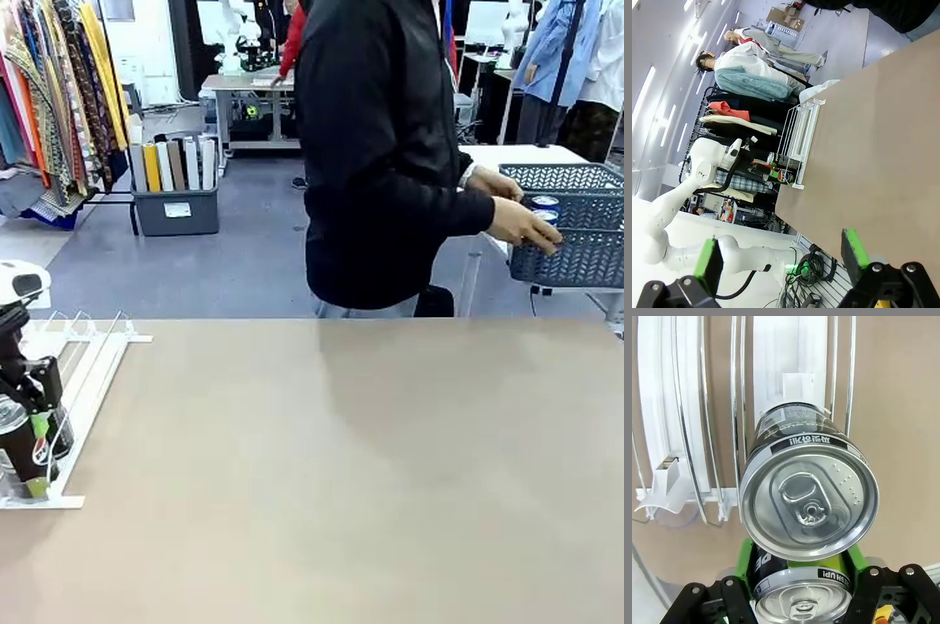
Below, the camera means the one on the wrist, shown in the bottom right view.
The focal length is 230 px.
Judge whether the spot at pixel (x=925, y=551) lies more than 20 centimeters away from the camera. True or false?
True
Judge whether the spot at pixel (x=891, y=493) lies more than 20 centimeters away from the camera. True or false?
True
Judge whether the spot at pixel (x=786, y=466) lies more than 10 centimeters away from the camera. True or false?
False
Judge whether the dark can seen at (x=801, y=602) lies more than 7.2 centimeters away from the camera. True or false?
True
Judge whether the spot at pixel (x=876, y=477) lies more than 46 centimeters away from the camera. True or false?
False
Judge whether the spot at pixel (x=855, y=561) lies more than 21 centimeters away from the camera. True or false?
False
